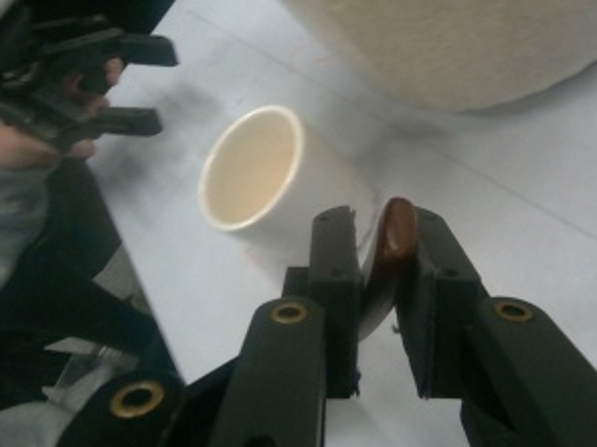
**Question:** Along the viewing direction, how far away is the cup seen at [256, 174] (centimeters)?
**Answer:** About 23.5cm

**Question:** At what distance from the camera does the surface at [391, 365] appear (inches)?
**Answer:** About 7.8in

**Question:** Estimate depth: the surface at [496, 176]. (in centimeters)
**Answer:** About 19.6cm

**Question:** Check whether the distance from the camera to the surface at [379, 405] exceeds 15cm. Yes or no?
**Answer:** Yes

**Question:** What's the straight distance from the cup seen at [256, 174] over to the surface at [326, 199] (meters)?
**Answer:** About 0.054m

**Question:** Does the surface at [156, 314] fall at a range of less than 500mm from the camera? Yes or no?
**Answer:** Yes

